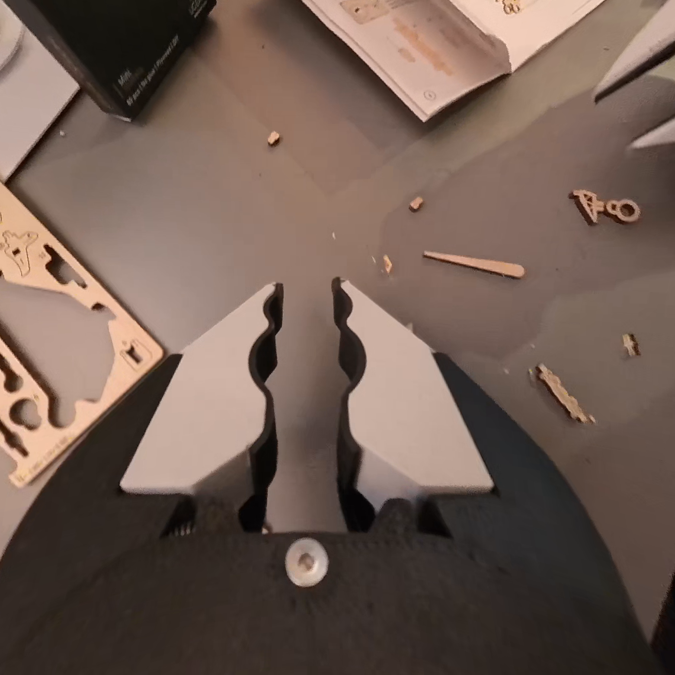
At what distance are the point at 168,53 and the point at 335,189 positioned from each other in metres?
0.122

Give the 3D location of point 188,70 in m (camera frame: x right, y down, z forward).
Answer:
(-0.090, -0.161, 0.194)

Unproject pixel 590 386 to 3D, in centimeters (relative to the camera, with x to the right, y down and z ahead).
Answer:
(12.7, 2.4, 19.1)

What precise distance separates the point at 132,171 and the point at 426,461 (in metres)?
0.211

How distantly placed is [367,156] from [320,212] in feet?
0.144

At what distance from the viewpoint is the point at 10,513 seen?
156 millimetres

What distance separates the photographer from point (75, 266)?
0.549ft

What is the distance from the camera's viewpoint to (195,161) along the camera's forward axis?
18.7cm

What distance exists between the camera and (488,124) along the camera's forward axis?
206mm

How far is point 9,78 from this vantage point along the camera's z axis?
0.179m

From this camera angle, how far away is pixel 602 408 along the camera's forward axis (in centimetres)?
19.0

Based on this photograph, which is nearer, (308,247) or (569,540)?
(569,540)

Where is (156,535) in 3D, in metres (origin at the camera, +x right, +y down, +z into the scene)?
(-0.029, 0.031, 0.055)

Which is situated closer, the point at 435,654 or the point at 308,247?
the point at 435,654

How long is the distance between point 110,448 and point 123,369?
0.384 feet

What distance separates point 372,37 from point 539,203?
12.7 cm

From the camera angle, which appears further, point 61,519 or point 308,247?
point 308,247

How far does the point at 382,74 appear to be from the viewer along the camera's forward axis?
0.175m

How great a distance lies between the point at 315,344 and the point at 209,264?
7.2 cm

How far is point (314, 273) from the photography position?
18.5cm

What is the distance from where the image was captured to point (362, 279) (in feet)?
0.615
